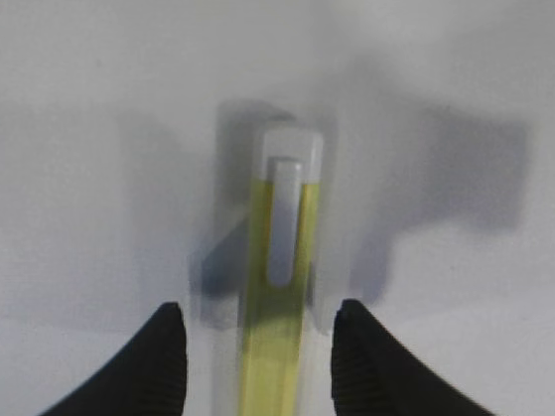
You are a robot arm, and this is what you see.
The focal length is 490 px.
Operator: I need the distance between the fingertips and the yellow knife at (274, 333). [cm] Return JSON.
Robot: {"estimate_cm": 0.7}
